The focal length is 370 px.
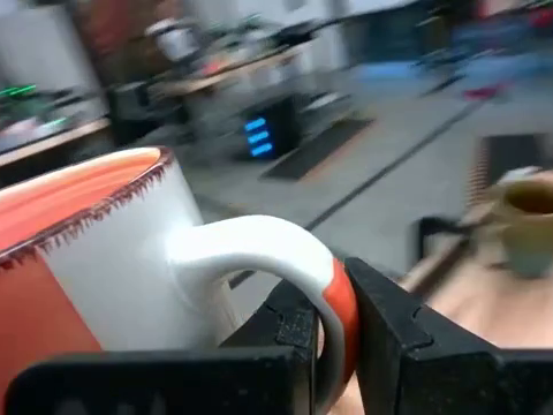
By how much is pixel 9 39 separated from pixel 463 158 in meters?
3.280

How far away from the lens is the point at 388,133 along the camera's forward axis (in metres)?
3.266

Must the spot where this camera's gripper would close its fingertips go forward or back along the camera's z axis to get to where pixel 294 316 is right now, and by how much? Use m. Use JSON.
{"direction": "back", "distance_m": 0.039}

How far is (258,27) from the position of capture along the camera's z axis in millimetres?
3414

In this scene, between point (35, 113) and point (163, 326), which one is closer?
point (163, 326)

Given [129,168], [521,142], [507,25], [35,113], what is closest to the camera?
[129,168]

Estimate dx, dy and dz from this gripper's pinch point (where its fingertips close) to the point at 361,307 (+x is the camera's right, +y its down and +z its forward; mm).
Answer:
(2, 2, -29)

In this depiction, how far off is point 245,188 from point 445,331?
2850mm

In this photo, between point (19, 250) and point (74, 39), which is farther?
point (74, 39)

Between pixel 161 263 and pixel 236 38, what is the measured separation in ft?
11.360

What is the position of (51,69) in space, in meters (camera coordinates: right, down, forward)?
(-1.682, -1.031, 2.870)

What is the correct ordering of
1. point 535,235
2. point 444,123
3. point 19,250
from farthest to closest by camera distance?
point 444,123
point 535,235
point 19,250

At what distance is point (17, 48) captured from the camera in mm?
2730

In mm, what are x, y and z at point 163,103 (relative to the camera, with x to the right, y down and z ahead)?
(-928, -857, 3120)

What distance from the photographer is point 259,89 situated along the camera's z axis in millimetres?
3570

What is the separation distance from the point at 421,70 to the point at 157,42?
132.17 inches

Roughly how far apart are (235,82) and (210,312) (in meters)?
3.256

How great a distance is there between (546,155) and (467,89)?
1824 mm

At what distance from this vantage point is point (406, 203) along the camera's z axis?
218.9 cm

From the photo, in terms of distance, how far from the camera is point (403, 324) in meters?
0.065

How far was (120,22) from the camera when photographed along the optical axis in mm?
2910

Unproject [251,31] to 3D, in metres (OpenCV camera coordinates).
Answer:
(-0.218, -1.579, 3.366)

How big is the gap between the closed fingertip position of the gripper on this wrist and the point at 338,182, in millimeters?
2554

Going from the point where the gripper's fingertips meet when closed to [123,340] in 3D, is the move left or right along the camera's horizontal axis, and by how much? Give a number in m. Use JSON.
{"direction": "left", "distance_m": 0.050}

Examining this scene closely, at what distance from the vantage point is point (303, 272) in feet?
0.268

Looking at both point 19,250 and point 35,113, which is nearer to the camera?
point 19,250

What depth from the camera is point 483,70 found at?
415.3 centimetres
